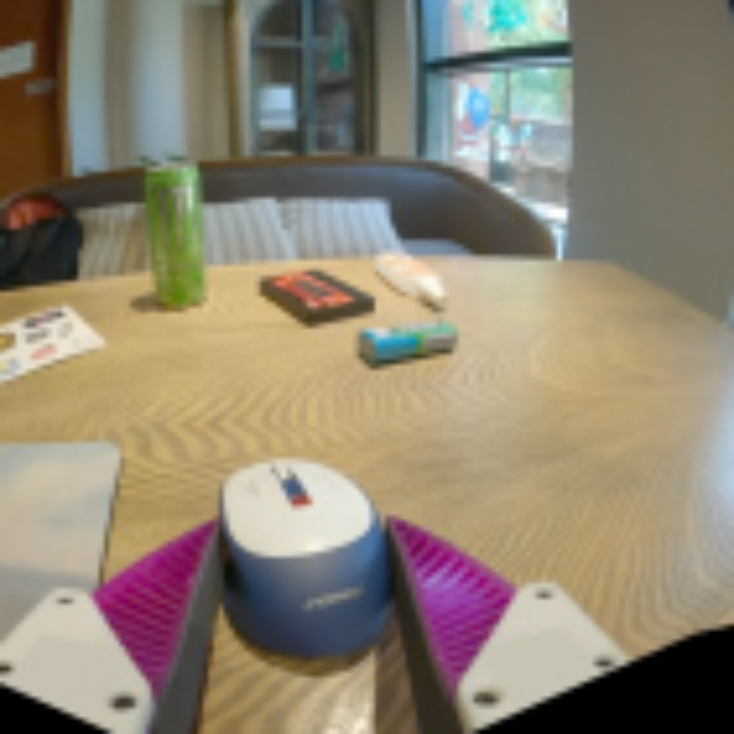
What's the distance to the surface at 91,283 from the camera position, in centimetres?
53cm

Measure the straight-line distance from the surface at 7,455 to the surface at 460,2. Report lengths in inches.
105in

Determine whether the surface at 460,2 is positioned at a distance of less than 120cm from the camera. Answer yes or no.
no

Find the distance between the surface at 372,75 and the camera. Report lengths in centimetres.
253cm

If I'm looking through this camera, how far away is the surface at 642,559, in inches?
8in

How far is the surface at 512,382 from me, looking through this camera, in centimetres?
36cm

